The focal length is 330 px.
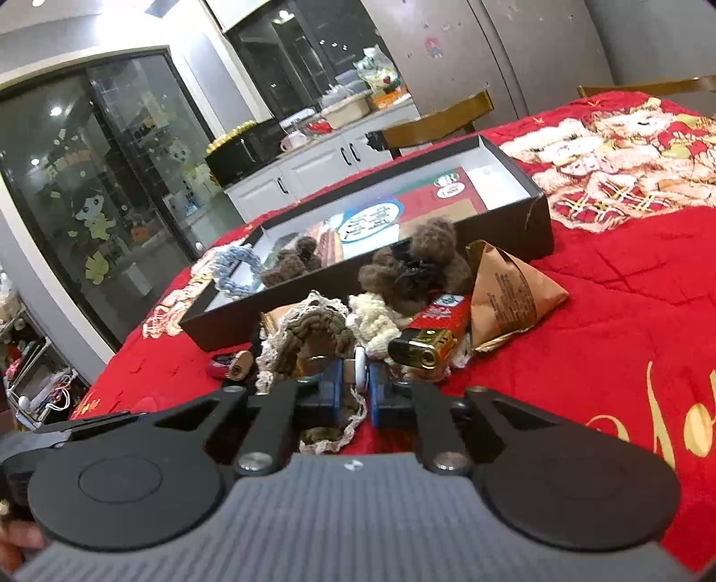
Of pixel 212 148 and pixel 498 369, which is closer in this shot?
pixel 498 369

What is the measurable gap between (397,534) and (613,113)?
0.52 metres

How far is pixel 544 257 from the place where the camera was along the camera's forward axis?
0.614 ft

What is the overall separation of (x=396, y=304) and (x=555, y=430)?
0.13 meters

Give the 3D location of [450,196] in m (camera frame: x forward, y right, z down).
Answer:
(0.314, 0.095, -0.087)

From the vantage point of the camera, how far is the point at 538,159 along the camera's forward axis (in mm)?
307

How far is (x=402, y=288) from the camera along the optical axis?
0.18m

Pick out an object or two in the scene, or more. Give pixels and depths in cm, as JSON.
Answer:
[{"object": "gold-topped lighter", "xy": [423, 349], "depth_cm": 13.5}]

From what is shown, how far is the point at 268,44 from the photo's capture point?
1.85 meters

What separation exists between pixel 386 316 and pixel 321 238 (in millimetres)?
233

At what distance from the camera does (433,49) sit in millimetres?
1051

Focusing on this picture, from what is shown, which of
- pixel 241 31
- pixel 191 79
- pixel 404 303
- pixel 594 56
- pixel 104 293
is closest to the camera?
pixel 404 303

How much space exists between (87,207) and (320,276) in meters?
1.75

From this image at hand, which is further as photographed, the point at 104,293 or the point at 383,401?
the point at 104,293

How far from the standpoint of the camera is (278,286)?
0.769ft

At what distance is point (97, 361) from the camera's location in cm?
112.4

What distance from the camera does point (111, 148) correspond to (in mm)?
1425

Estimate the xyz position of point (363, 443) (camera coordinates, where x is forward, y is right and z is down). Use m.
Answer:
(0.133, 0.004, 0.069)
